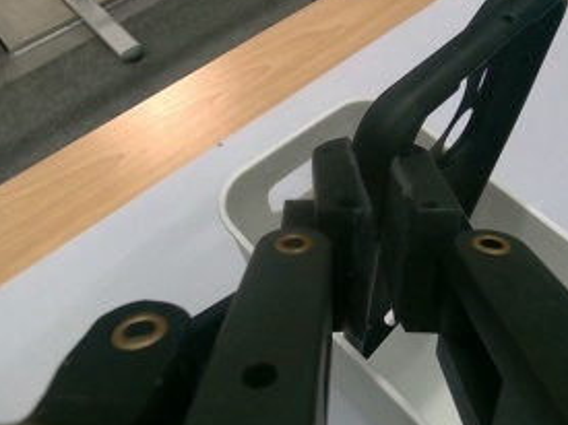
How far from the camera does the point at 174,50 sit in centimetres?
144.6

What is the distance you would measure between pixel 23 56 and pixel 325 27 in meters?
1.392

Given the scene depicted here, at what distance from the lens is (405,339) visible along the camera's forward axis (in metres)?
0.237

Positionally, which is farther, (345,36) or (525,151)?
(345,36)

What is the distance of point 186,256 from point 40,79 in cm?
138.7

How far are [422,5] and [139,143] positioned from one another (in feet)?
0.968

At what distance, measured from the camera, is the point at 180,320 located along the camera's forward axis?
6.8cm

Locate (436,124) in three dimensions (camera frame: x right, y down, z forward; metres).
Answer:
(0.112, -0.064, 0.317)

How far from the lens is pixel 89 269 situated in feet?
0.938

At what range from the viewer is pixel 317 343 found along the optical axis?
0.194 ft

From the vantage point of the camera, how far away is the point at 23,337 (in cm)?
26.6

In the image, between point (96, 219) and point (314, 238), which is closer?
point (314, 238)

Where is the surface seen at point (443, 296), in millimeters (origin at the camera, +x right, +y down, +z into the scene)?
(31, 16, 84)

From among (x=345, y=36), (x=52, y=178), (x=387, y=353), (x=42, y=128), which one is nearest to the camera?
(x=387, y=353)

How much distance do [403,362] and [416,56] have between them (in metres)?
0.247

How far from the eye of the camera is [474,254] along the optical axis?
7.4 cm

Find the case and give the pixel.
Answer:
(478, 83)

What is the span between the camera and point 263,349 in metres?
0.059
